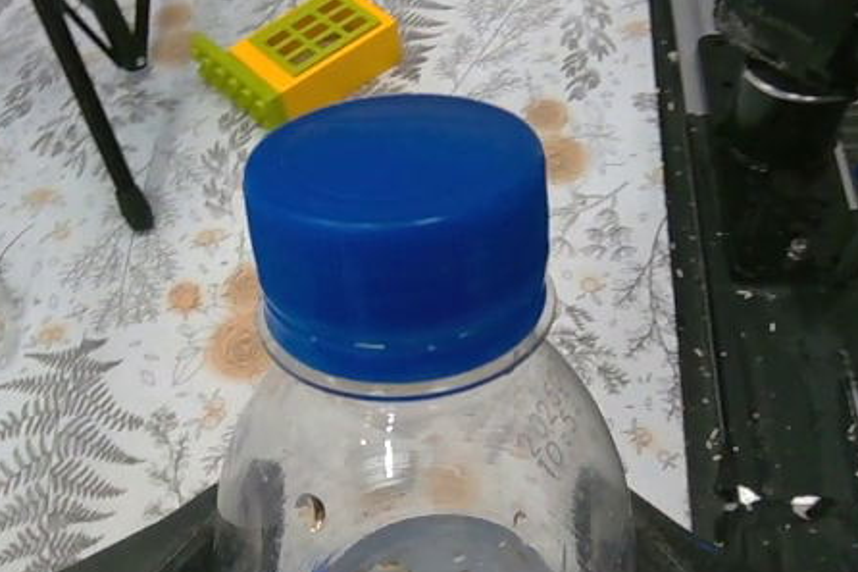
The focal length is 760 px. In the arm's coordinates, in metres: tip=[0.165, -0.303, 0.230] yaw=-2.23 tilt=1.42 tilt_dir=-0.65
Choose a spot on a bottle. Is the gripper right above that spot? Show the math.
Bottle: pixel (424, 515)
Going straight down, the gripper lands at: (429, 483)
Offset right in the image ≈ 0.006 m
Offset up in the image ≈ -0.031 m
Image right, in the arm's axes = (cos(yaw), sin(yaw)) = (cos(-2.23), sin(-2.23)) = (-0.612, -0.790)
Image up, in the arm's axes = (-sin(yaw), cos(yaw)) = (0.790, -0.612)
Move = offset right · image right + offset up · image up = 0.006 · (-0.612, -0.790) + (-0.031) · (0.790, -0.612) = (-0.028, 0.014) m
Target = tip + move = (0.165, -0.303) + (-0.028, 0.014) = (0.137, -0.289) m
Distance to move = √((-0.028)² + 0.014²) = 0.031 m
Lined up (within 0.02 m)? 0.031 ≥ 0.02, so no
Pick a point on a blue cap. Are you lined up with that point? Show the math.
Blue cap: pixel (399, 216)
Going straight down, the gripper lands at: (429, 483)
Offset right in the image ≈ 0.007 m (as if seen from straight overhead; perspective puts the point's pixel left of the landing spot)
Offset up in the image ≈ -0.017 m (as if seen from straight overhead; perspective puts the point's pixel above the landing spot)
Image right, in the arm's axes = (cos(yaw), sin(yaw)) = (cos(-2.23), sin(-2.23)) = (-0.612, -0.790)
Image up, in the arm's axes = (-sin(yaw), cos(yaw)) = (0.790, -0.612)
Move = offset right · image right + offset up · image up = 0.007 · (-0.612, -0.790) + (-0.017) · (0.790, -0.612) = (-0.018, 0.005) m
Target = tip + move = (0.165, -0.303) + (-0.018, 0.005) = (0.147, -0.298) m
Distance to move = √((-0.018)² + 0.005²) = 0.019 m
Lined up (within 0.02 m)? 0.019 < 0.02, so yes
